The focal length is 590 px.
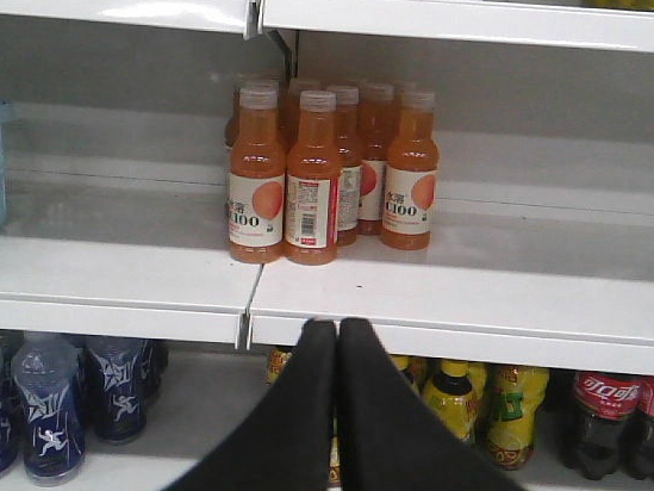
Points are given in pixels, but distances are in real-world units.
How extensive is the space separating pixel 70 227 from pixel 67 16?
13.38 inches

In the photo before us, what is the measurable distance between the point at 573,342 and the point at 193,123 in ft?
1.915

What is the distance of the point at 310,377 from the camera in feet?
0.303

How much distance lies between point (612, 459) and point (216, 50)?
77.0 cm

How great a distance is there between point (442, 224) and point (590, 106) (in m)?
0.267

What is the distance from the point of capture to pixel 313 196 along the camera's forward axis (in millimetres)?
650

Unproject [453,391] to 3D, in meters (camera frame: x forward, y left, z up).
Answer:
(0.690, -0.145, -0.168)

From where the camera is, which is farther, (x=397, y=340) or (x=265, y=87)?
(x=265, y=87)

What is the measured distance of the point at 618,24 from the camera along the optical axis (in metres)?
0.452

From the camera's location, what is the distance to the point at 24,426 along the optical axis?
0.738 meters

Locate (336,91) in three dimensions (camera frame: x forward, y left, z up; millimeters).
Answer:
(668, -11, 177)

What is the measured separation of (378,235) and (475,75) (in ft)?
0.880

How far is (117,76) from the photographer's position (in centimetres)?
83.6

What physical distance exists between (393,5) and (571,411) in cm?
61.2

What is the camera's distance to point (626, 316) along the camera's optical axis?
0.621m

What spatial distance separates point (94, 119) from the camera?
86.0 centimetres

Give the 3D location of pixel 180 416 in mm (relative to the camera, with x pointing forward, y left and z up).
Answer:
(881, 213, -248)

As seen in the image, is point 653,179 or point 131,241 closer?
point 131,241

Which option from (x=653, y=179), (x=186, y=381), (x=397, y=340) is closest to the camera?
(x=397, y=340)

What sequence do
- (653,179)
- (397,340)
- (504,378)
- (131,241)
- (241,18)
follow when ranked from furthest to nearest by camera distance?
1. (653,179)
2. (504,378)
3. (131,241)
4. (397,340)
5. (241,18)

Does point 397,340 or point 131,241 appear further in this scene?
point 131,241

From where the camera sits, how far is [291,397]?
3.43 inches

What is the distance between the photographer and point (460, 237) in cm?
79.3
